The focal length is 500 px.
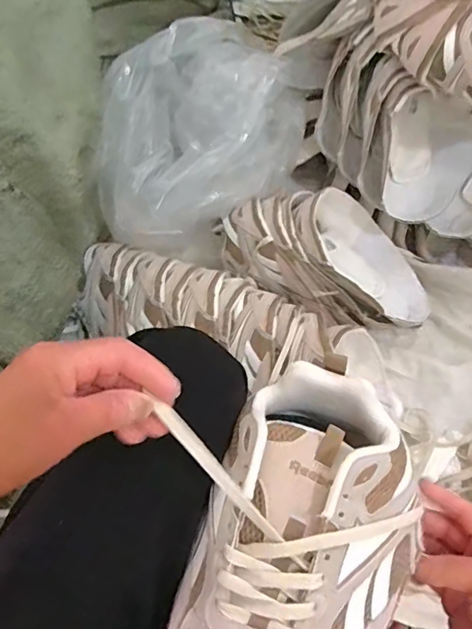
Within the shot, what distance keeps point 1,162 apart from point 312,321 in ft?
1.270

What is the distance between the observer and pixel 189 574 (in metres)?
0.319

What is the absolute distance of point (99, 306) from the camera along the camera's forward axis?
2.190 ft

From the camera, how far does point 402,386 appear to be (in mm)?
723

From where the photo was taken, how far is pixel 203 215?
0.693 m

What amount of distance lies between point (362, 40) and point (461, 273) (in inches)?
14.12

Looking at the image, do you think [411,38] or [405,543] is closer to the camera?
[405,543]

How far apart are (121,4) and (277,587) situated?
909 mm

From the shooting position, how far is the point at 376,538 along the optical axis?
0.300 m

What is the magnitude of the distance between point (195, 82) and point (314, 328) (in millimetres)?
350

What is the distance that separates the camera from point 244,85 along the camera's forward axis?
0.671 metres

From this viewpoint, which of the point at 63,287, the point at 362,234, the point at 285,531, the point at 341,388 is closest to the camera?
the point at 285,531

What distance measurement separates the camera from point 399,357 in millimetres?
737

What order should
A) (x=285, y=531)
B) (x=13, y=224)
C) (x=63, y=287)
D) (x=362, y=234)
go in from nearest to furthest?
(x=285, y=531) → (x=13, y=224) → (x=63, y=287) → (x=362, y=234)

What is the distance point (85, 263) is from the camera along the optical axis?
0.691m

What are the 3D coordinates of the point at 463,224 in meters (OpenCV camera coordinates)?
(0.328, -0.130, 0.722)

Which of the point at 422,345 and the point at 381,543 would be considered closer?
the point at 381,543

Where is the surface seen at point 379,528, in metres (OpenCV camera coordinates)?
(0.086, 0.129, 0.301)

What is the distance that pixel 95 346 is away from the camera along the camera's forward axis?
0.254 m

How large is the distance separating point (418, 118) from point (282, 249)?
288 millimetres

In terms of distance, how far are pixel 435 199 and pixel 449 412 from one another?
11.98 inches

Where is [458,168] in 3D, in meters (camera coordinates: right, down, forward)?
(0.328, -0.214, 0.737)
